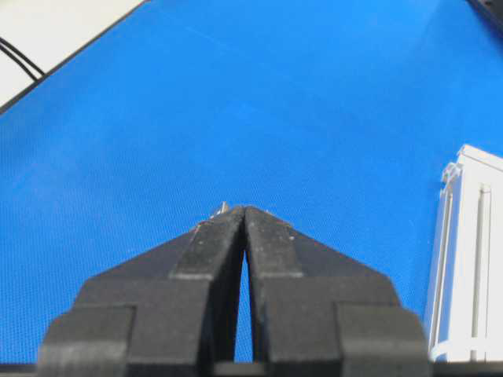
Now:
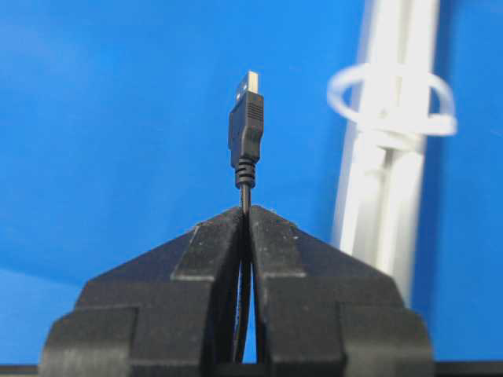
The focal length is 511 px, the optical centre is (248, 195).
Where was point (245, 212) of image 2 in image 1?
moved
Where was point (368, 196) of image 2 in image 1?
out of view
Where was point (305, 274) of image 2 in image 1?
on the gripper
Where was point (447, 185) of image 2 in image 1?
out of view
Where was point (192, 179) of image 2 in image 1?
out of view
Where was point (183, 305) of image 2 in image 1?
on the gripper
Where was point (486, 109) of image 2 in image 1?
out of view
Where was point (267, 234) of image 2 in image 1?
on the gripper
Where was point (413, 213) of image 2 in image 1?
out of view
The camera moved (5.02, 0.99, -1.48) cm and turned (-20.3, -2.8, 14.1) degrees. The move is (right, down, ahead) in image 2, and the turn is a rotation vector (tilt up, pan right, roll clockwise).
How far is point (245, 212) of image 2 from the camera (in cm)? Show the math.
In image 1: it moved, so can't triangulate
Depth by eye: about 14.8 cm
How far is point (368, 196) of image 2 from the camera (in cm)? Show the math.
In image 1: out of view, so can't triangulate
Depth by eye: about 22.5 cm
